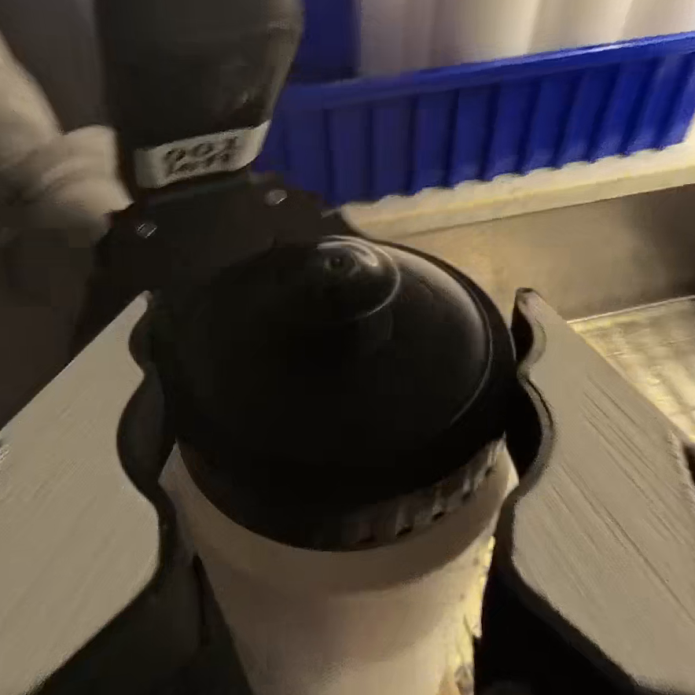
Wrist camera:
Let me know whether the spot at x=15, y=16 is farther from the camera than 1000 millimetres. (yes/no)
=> yes
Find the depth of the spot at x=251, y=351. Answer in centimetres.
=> 10.9 centimetres
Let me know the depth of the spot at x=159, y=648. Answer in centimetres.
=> 7.0 centimetres
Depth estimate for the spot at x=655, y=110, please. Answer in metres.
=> 0.513 metres
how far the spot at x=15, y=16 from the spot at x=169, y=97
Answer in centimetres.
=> 360.2 centimetres
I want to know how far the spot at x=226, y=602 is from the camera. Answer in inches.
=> 5.4 inches
